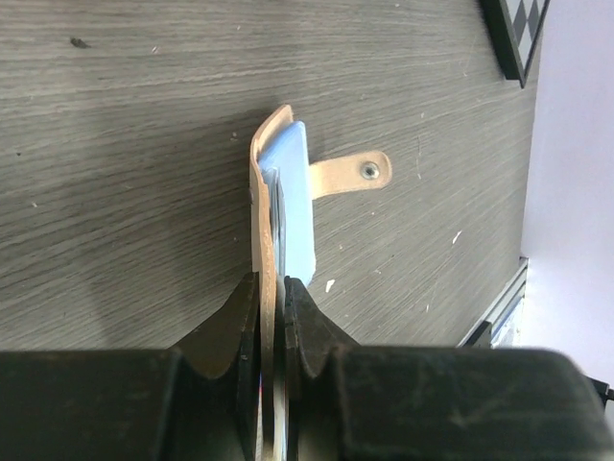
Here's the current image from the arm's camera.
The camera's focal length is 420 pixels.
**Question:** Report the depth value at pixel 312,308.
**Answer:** About 108 mm from the camera.

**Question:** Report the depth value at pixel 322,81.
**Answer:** About 250 mm from the camera.

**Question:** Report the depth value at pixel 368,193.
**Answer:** About 311 mm from the camera.

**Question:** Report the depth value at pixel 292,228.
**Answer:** About 211 mm from the camera.

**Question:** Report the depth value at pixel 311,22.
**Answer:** About 234 mm from the camera.

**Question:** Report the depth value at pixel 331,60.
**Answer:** About 253 mm from the camera.

